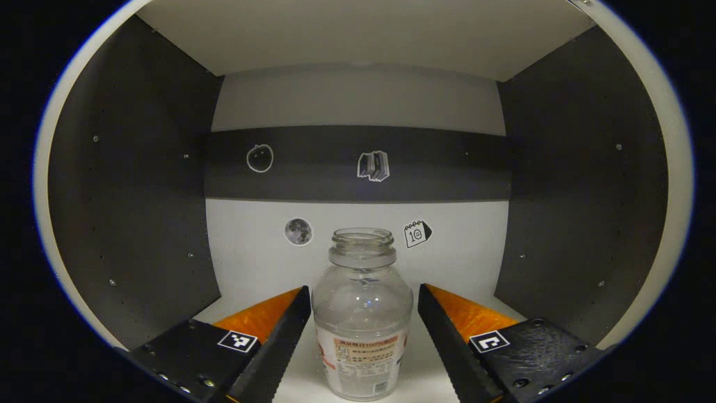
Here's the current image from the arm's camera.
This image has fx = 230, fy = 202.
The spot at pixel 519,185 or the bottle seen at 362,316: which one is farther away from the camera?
spot at pixel 519,185

